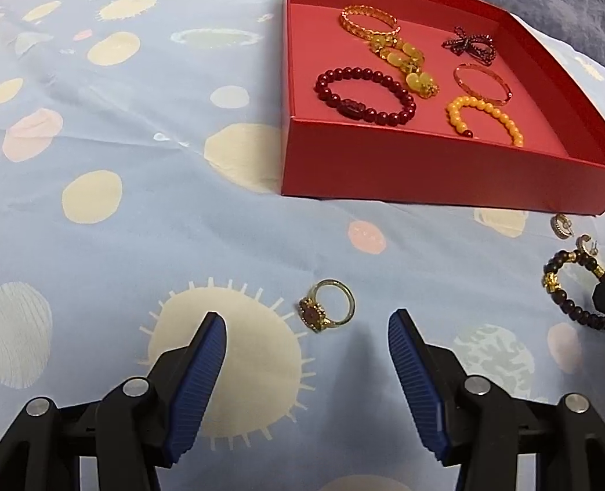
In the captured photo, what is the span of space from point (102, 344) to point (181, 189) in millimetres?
82

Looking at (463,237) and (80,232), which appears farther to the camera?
(463,237)

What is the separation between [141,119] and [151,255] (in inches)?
3.59

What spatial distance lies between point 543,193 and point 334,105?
5.47 inches

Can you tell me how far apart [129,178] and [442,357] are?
0.160 m

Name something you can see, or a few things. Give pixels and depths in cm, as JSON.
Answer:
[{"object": "red box", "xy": [450, 178], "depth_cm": 16.0}, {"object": "red stone", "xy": [311, 315], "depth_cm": 14.2}]

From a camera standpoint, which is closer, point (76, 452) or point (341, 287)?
point (76, 452)

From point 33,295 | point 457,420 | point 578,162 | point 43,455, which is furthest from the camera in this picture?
point 578,162

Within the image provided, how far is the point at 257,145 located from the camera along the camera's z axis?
0.608 ft

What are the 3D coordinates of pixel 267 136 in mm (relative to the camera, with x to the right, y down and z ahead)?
(-19, -60, 190)

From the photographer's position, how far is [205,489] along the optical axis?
104 mm

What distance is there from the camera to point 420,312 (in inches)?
5.94

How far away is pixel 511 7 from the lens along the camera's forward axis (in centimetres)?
69.4

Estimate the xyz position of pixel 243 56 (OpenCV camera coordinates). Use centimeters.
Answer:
(-4.3, -13.5, 22.8)

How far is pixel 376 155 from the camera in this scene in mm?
145

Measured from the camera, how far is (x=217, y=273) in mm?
147

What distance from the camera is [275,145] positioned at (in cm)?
18.7

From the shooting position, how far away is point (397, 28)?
10.55 inches
